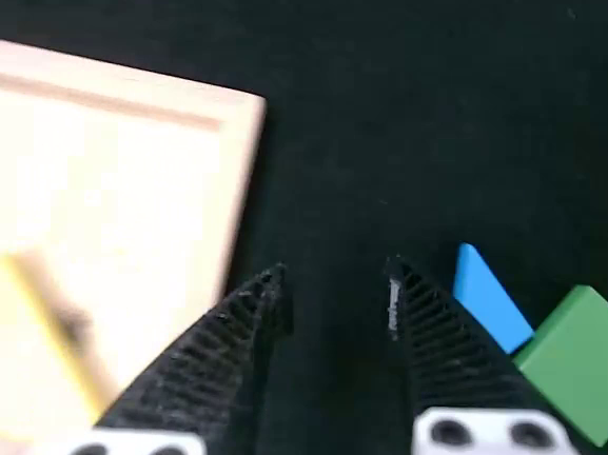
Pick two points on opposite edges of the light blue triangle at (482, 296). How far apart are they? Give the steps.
True span ≈ 3.2 cm
Opposite edges: (456, 260), (517, 345)
Apparent span = sqrt((517 - 456)^2 + (345 - 260)^2) = 105 px
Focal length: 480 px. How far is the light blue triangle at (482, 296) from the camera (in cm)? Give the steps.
Depth = focal length * true span / apparent span = 480 * 3.2 / 105 = 14.6 cm
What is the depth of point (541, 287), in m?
0.158
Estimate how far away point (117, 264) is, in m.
0.150
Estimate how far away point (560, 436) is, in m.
0.076
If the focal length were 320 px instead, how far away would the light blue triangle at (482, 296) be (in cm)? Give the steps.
Depth = focal length * true span / apparent span = 320 * 3.2 / 105 = 9.8 cm
